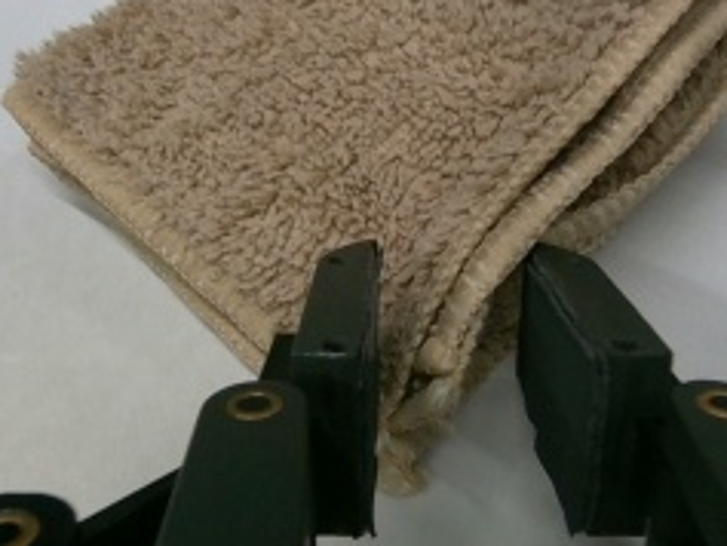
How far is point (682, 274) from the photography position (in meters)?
0.11

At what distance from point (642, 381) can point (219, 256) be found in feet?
0.28

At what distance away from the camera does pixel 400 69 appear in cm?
12.6

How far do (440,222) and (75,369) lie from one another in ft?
0.28

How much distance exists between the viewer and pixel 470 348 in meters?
0.09

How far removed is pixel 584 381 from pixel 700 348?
4.7 cm

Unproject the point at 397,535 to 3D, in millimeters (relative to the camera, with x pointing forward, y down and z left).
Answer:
(107, 42, -6)

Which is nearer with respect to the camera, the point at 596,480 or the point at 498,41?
the point at 596,480

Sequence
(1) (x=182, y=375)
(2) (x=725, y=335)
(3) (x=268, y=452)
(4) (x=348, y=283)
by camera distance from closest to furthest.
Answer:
(3) (x=268, y=452)
(4) (x=348, y=283)
(2) (x=725, y=335)
(1) (x=182, y=375)

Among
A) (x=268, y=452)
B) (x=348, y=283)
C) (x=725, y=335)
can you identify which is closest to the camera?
(x=268, y=452)

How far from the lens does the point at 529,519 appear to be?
103 millimetres

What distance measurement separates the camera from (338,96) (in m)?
0.13

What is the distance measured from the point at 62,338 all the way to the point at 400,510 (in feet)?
0.26

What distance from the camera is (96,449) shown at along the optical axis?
12.7cm

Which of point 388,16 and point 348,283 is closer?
point 348,283

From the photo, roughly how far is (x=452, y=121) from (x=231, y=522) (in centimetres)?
7.7

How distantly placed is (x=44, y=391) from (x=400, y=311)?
0.271 ft

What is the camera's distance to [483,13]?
123mm

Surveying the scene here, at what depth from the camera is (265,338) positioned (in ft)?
0.34

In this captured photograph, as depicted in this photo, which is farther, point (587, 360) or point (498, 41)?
point (498, 41)

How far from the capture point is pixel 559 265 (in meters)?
0.09

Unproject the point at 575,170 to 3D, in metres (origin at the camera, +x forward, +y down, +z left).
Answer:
(0.093, -0.015, -0.030)

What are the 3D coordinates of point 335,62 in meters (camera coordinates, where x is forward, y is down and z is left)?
(0.135, -0.043, 0.005)
